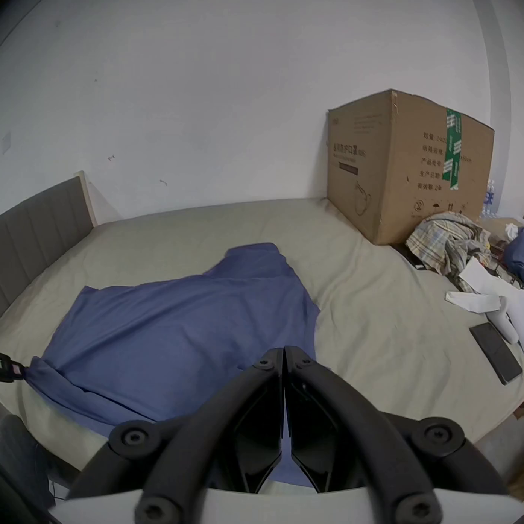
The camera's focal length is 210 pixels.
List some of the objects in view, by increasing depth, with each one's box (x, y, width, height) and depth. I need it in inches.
- plaid shirt: [406, 212, 85, 67], 19.8 in
- large cardboard box: [328, 90, 166, 155], 20.8 in

